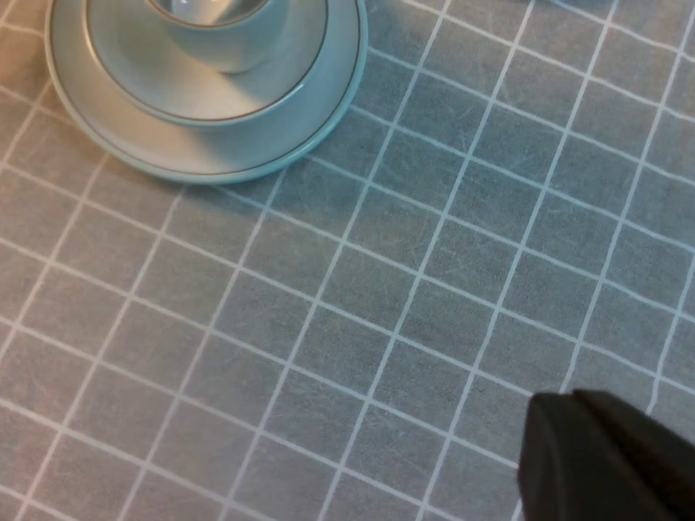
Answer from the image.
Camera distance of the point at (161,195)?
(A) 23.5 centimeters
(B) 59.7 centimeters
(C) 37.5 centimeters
C
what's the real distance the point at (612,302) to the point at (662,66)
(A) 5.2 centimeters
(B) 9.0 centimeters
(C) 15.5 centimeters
C
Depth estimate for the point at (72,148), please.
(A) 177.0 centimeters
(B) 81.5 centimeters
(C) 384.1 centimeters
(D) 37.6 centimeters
D
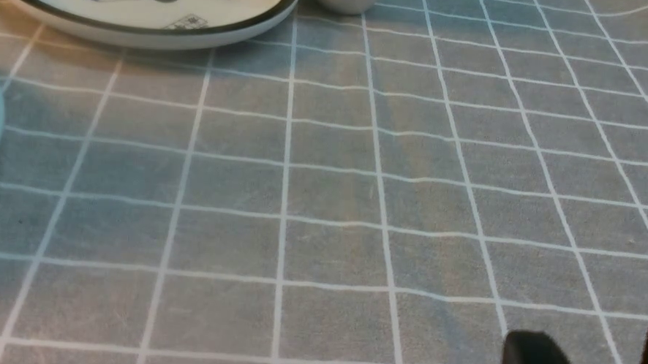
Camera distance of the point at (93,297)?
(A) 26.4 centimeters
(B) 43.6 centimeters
A
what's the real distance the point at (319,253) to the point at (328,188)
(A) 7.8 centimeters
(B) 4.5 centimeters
B
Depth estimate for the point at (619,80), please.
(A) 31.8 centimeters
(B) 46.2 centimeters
B
